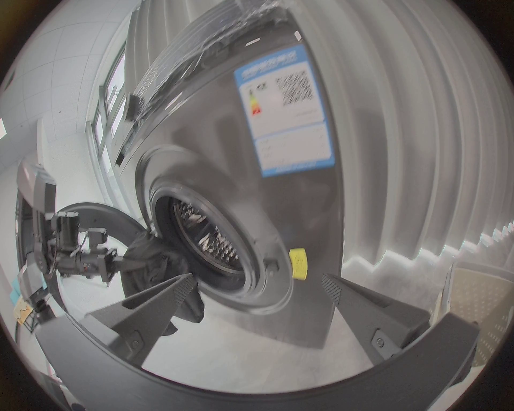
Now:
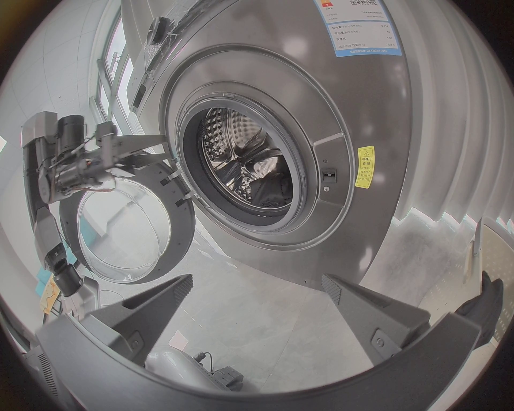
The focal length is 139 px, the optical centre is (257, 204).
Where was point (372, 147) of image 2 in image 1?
[302, 249]
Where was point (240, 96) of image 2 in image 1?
[194, 193]
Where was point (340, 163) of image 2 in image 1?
[278, 257]
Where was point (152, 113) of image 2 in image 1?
[130, 179]
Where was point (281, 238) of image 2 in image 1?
[245, 302]
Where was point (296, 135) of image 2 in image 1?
[241, 231]
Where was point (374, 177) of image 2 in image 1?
[308, 270]
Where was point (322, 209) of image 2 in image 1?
[273, 286]
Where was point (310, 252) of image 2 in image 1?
[271, 315]
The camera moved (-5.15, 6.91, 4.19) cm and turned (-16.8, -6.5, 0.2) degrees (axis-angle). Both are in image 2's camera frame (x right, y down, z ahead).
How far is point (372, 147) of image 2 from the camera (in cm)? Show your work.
In image 1: (302, 249)
Lens distortion: too large to triangulate
Estimated depth ≈ 11.7 cm
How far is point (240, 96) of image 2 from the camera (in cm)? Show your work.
In image 1: (194, 193)
Lens distortion: too large to triangulate
Estimated depth ≈ 15.8 cm
